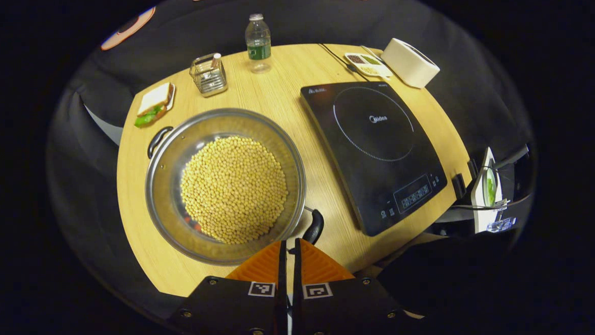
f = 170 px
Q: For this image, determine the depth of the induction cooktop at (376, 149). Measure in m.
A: about 0.255 m
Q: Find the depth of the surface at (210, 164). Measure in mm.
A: about 257 mm
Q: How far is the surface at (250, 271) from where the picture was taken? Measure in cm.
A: about 7.8 cm
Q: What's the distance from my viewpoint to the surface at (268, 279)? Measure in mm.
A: about 70 mm
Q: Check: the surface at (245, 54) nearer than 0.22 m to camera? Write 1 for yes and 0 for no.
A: 0
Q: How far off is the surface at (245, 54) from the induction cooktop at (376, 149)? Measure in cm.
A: about 51.7 cm
